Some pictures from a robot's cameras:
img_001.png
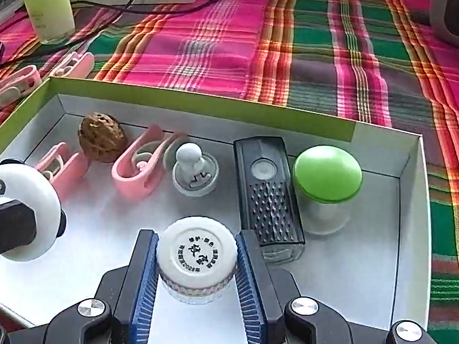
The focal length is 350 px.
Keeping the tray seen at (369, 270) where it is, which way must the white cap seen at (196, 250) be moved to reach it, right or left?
right
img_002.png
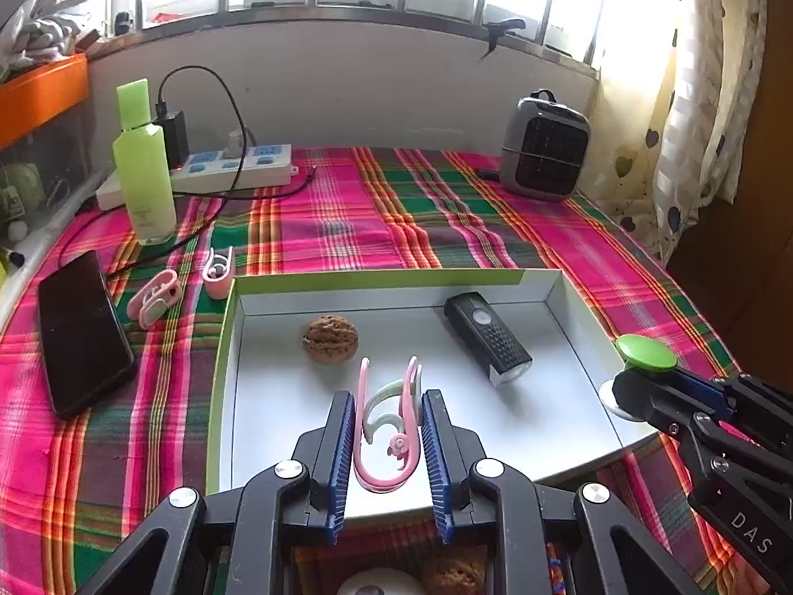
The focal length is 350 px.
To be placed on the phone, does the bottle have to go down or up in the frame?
down
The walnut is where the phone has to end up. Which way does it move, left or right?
right
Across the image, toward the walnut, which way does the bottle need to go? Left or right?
right
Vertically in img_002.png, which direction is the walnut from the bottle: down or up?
down
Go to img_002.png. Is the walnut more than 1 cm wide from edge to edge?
yes
